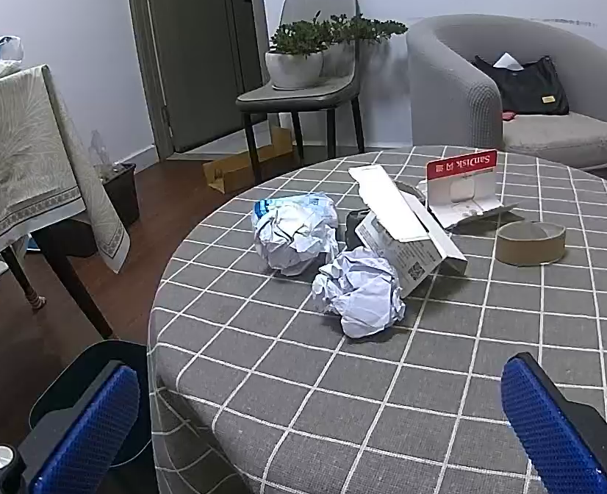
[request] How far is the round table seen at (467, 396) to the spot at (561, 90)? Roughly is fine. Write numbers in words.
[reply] One thousand four hundred nineteen millimetres.
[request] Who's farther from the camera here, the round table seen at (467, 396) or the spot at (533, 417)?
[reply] The round table seen at (467, 396).
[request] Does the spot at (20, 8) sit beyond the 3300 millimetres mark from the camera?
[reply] No.
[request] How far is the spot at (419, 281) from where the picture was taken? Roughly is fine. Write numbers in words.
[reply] Three hundred millimetres.
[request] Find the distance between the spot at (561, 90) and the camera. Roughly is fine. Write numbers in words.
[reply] One thousand two hundred fifty-six millimetres.
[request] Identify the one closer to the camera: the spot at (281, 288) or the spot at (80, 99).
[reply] The spot at (281, 288).
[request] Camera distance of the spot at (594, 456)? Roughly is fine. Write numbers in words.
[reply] Sixty-six millimetres.
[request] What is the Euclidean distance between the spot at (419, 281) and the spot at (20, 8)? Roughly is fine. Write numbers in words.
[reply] Two thousand two hundred millimetres.
